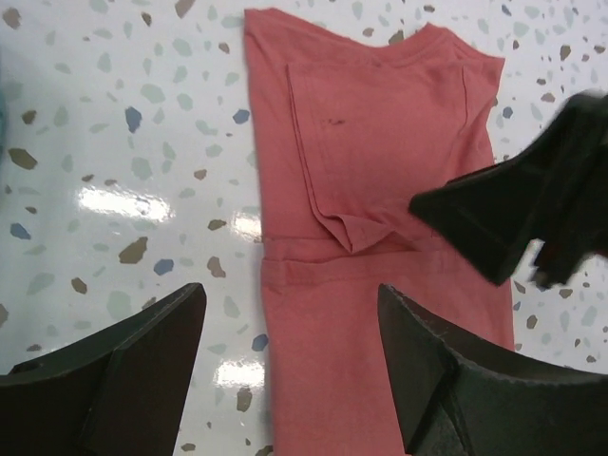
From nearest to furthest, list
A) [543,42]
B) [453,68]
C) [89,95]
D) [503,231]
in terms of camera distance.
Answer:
[503,231] → [89,95] → [453,68] → [543,42]

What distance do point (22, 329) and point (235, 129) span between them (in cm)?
22.2

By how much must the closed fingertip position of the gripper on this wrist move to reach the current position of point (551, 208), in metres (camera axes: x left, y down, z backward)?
(-0.120, -0.035, -0.022)

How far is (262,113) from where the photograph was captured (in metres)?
0.332

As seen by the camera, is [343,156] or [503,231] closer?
[503,231]

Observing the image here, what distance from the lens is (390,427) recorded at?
0.317 metres

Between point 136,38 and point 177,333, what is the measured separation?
0.969 feet

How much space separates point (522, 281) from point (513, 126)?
0.171 m

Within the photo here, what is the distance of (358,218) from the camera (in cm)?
33.4

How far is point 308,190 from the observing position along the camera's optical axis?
333 millimetres

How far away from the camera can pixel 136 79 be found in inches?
12.08

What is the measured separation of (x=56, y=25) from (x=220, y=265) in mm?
234

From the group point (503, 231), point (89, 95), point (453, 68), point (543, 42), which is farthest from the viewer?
point (543, 42)

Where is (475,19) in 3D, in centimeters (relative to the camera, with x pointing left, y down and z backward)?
(-18.7, -23.9, -41.4)

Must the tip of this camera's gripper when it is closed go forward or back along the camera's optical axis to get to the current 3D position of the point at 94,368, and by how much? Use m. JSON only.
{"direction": "back", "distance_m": 0.077}

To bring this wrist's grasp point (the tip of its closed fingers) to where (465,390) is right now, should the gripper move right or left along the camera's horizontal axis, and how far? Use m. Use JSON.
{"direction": "right", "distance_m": 0.037}

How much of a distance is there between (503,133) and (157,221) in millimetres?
367

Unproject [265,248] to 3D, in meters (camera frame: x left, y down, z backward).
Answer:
(0.038, 0.015, -0.316)

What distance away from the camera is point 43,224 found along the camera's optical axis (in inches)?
10.85

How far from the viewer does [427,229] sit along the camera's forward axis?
34.6cm

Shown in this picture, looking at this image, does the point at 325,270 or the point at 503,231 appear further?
the point at 325,270

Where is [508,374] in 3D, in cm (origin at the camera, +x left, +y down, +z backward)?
(-3.5, 2.5, -6.4)

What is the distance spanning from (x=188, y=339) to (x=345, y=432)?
0.241 metres

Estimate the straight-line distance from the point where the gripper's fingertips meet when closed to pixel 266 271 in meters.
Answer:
0.167

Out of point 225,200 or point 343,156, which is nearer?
point 225,200

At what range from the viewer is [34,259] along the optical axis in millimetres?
271

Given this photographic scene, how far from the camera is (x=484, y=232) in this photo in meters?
0.210
